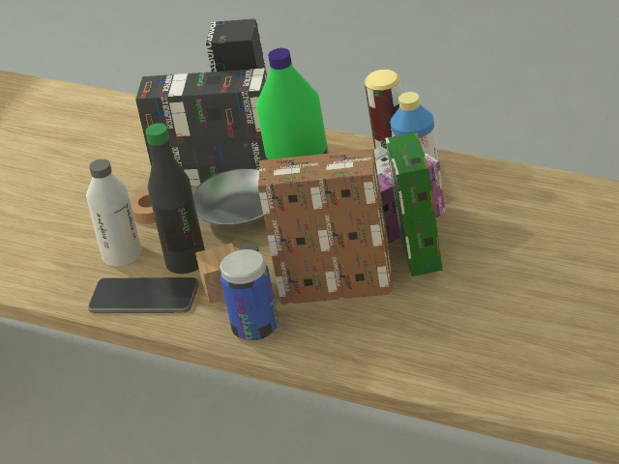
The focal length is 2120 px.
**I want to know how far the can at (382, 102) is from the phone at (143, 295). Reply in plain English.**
roughly 46 centimetres

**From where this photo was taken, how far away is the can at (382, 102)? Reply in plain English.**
Maybe 312 centimetres.

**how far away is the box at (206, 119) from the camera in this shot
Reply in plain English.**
Its depth is about 313 centimetres.

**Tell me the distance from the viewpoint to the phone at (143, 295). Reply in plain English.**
It's about 299 centimetres away.

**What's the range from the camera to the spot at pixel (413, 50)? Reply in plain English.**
About 458 centimetres from the camera.

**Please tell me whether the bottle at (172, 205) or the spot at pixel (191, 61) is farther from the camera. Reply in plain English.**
I think the spot at pixel (191, 61).

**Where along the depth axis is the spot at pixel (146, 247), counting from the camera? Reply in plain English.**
310 centimetres, roughly.

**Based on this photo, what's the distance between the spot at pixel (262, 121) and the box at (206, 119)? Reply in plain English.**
Roughly 23 centimetres.

